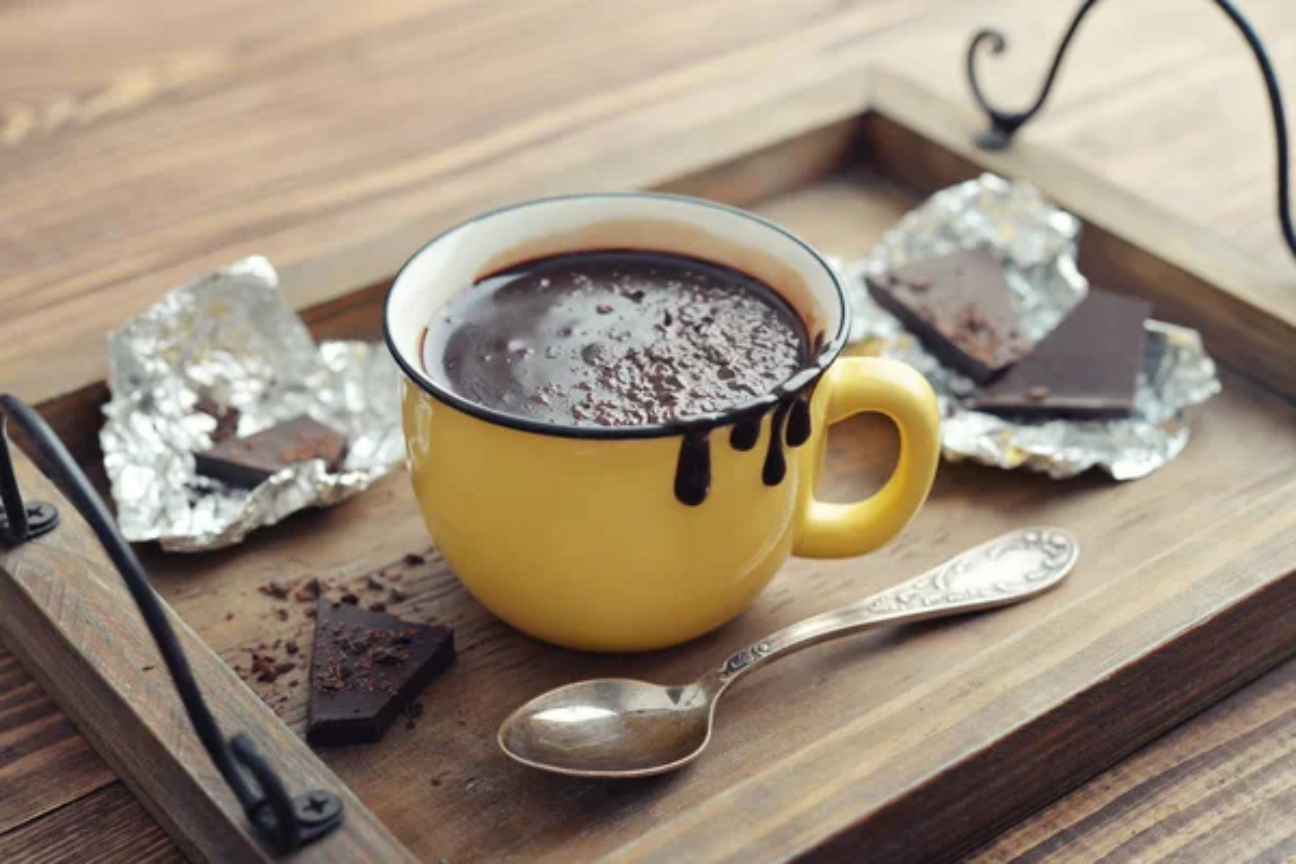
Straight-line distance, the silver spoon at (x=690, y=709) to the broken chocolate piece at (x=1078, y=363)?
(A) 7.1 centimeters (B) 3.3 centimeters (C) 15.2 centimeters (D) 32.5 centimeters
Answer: (C) 15.2 centimeters
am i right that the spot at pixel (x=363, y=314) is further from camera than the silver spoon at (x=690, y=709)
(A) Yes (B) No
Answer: (A) Yes
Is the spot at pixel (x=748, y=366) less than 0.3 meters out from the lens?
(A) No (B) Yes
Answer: (A) No
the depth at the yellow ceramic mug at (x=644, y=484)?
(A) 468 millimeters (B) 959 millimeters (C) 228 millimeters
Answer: (A) 468 millimeters
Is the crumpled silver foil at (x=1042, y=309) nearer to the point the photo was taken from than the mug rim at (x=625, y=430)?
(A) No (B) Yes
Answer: (A) No
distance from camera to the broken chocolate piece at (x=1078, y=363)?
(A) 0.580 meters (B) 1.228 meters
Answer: (A) 0.580 meters
